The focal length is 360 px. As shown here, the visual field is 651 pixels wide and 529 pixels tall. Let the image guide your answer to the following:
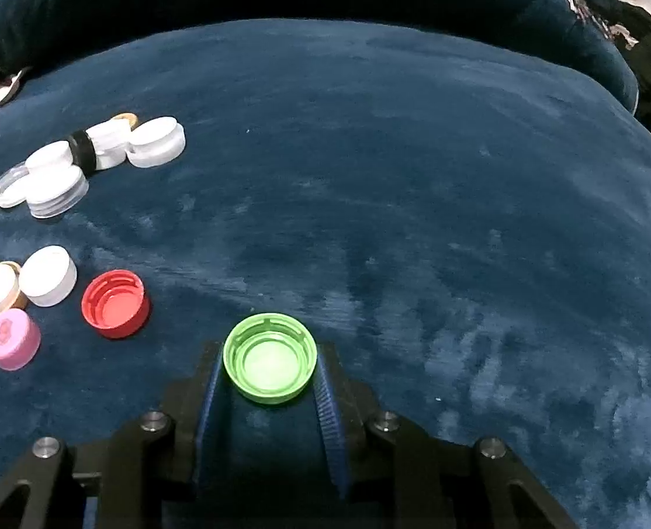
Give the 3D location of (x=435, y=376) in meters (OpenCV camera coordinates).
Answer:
(0.044, 0.043, 0.132)

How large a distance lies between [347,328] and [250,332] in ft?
0.137

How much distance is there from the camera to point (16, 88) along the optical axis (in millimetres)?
333

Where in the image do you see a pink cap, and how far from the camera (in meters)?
(11, 338), 0.111 meters

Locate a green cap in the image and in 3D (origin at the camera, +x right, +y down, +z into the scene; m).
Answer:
(270, 358), at (-0.018, 0.033, 0.121)

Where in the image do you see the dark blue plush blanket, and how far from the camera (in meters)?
(445, 189), 0.210 meters

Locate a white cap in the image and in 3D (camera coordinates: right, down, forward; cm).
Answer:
(51, 275), at (-13.0, 0.5, 13.6)

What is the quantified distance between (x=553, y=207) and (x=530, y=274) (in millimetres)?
79

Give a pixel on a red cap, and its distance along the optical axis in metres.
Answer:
(115,303), 0.136 metres

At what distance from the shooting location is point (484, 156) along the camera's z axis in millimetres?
242

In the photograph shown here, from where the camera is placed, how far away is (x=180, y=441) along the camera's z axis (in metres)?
0.071

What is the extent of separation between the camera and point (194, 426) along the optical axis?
0.246 feet

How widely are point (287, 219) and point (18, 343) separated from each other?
0.473 ft

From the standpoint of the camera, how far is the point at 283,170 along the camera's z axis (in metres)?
0.209

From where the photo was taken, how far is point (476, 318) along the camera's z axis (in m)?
0.150

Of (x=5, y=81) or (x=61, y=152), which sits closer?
(x=61, y=152)

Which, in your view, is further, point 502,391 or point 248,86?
point 248,86

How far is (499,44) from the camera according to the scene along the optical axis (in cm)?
49.2

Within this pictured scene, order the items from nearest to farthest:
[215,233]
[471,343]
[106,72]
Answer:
[471,343] → [215,233] → [106,72]

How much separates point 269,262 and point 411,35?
464 millimetres

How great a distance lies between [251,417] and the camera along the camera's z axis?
0.115 m

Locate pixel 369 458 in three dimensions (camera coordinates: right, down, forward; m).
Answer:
(0.011, 0.044, 0.073)
